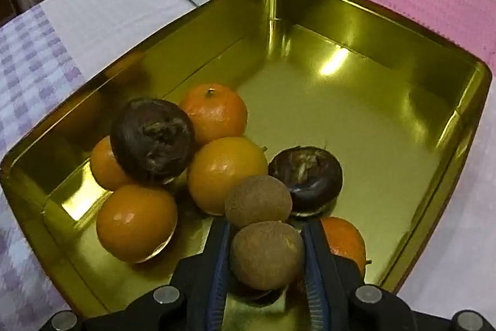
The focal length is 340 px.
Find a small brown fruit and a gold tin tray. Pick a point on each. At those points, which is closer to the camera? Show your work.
Small brown fruit: at (266, 251), depth ≈ 10.6 cm
Gold tin tray: at (325, 67), depth ≈ 23.8 cm
Compare the depths: 10.6 < 23.8
Closer to the camera: small brown fruit
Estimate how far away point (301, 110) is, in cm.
21.5
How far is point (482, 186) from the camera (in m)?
0.184
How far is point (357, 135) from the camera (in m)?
0.205
